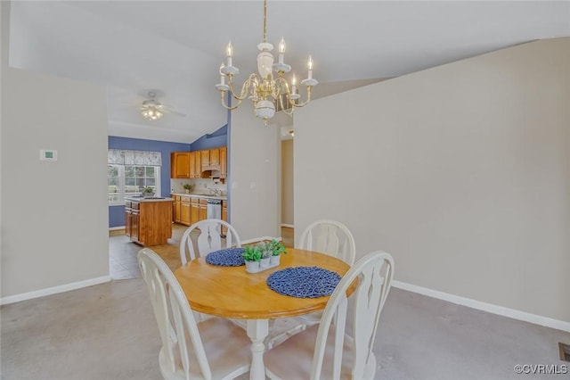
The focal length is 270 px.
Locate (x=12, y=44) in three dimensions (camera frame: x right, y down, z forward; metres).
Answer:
(-3.19, -1.70, 3.13)

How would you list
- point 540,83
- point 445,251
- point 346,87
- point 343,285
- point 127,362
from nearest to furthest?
point 343,285 → point 127,362 → point 540,83 → point 445,251 → point 346,87

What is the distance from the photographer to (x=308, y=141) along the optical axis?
4.07 meters

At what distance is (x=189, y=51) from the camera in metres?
3.67

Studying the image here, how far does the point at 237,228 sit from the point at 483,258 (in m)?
3.71

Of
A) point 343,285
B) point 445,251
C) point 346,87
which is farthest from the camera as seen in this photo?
point 346,87

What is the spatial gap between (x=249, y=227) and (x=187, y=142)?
4.11 m

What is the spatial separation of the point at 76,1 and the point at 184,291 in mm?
3029

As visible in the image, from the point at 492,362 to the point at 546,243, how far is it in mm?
1232

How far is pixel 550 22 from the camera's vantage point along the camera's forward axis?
211 centimetres

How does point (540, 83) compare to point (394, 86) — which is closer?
point (540, 83)

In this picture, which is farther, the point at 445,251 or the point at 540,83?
the point at 445,251

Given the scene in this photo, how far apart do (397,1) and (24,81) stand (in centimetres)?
366

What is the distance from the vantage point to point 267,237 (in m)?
5.50

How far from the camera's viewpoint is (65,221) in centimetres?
304

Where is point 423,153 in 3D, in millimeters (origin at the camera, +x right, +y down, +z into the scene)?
(1557, -406, 3012)

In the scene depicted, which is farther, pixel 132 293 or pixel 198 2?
pixel 132 293

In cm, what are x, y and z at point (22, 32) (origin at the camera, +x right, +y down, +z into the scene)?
(-302, -181, 308)

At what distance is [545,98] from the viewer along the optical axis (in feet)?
7.75

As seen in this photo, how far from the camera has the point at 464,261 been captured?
277cm

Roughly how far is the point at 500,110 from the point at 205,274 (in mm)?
2978

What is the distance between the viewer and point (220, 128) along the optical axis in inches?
280

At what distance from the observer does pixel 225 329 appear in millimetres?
1504
